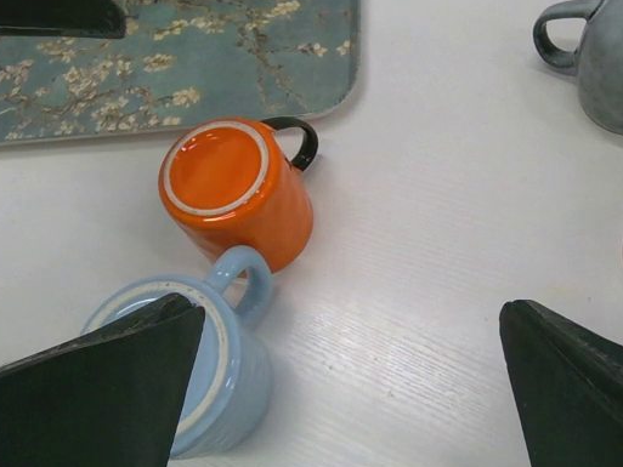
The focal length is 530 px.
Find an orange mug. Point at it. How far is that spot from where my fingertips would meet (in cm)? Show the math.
Where the fingertips would meet: pixel (349, 310), depth ≈ 14.9 cm
Orange mug: pixel (231, 188), depth ≈ 32.2 cm
Ahead = object depth - fingertip depth = 32.2 - 14.9 = 17.3 cm
Right of the fingertips ≈ -7.5 cm
Down from the fingertips ≈ -5.4 cm
Straight-line distance = sqrt(ahead^2 + right^2 + down^2) = sqrt(17.3^2 + (-7.5)^2 + (-5.4)^2) = 19.6 cm
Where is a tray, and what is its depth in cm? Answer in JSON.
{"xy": [238, 47], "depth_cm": 47.3}
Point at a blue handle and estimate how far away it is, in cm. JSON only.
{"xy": [242, 260], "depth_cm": 32.2}
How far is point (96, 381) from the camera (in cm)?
9.2
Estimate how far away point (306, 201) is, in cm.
38.1
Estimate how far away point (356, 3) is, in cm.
46.7
